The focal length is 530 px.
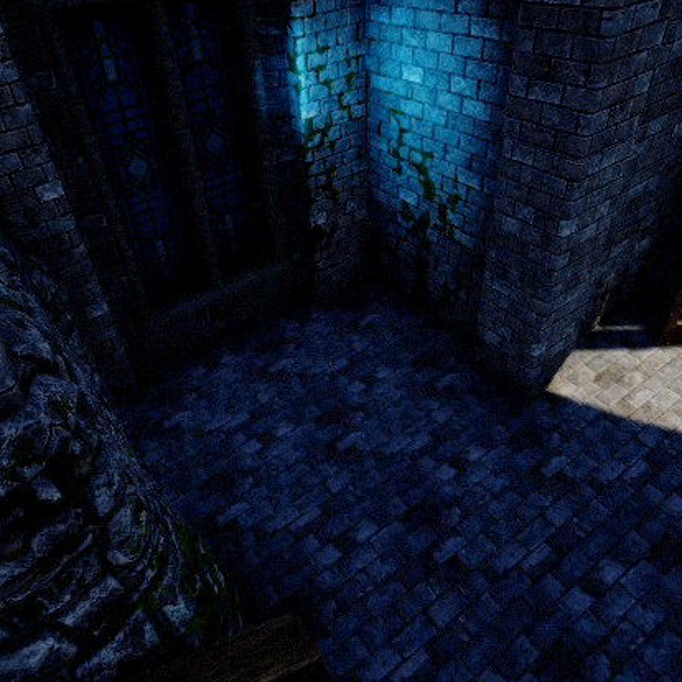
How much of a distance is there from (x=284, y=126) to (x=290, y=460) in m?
3.97

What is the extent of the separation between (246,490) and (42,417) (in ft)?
11.1

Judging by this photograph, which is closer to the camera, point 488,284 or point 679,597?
point 679,597

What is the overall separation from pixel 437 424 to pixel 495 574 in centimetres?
166

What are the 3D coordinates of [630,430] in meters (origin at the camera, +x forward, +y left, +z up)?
(6.20, -3.08, -0.92)

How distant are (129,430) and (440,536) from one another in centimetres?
369

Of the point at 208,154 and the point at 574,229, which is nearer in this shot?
the point at 574,229

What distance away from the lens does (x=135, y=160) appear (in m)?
5.69

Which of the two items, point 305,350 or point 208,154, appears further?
point 305,350

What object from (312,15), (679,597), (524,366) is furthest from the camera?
(524,366)

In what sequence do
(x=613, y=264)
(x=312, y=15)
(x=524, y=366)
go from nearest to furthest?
(x=312, y=15), (x=524, y=366), (x=613, y=264)

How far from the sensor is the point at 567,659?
463 cm

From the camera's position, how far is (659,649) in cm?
469

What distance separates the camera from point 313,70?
227 inches

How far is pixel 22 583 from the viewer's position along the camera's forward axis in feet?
8.97

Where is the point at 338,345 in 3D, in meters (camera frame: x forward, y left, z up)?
(7.32, 0.06, -0.03)

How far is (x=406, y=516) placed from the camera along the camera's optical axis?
18.0ft

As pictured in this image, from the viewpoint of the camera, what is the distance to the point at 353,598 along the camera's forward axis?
4.95 m

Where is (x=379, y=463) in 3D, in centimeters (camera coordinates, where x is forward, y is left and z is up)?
(594, -38, -129)

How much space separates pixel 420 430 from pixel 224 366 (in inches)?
105

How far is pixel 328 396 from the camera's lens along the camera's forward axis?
6.65 metres

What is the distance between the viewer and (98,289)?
5628mm

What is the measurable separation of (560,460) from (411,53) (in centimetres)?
467
